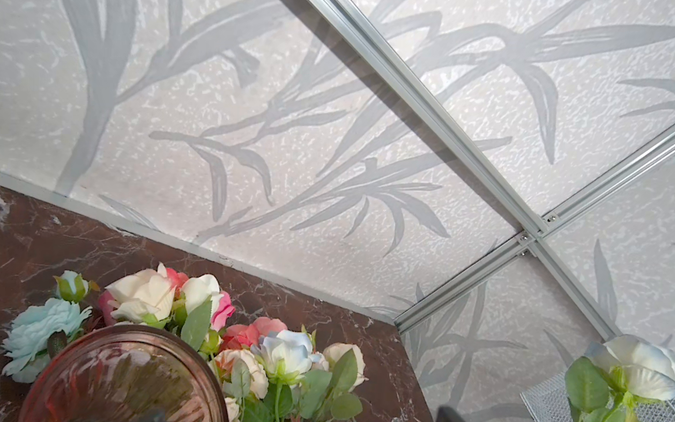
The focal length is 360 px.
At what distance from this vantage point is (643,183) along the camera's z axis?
0.774 meters

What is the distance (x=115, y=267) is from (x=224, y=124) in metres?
0.225

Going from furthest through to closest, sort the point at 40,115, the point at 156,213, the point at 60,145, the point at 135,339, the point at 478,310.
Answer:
the point at 478,310
the point at 156,213
the point at 60,145
the point at 40,115
the point at 135,339

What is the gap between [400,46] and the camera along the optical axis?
1.588 feet

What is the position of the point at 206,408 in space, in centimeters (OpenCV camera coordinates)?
(-7.5, 10.4, 19.3)

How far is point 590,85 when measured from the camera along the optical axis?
0.631 metres

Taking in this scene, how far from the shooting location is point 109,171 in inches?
18.22

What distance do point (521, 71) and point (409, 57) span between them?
0.189m

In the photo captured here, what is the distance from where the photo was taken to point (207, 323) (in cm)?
41.2

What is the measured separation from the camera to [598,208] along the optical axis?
808 millimetres

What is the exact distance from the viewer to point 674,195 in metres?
0.738

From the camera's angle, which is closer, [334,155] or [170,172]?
[170,172]

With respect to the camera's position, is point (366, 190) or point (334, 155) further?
point (366, 190)

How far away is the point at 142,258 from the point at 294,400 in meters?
0.276

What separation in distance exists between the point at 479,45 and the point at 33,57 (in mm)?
539

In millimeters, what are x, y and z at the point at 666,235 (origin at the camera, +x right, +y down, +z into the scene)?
(593, 43, 723)

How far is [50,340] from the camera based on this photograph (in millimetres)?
283

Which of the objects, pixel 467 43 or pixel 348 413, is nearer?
pixel 348 413

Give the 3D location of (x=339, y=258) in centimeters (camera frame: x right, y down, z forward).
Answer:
(0.0, 9.2, 74.5)

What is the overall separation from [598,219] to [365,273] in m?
0.484

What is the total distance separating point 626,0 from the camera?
543 millimetres

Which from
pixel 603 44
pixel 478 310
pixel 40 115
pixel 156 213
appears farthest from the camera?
pixel 478 310

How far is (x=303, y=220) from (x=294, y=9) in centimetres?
32.4
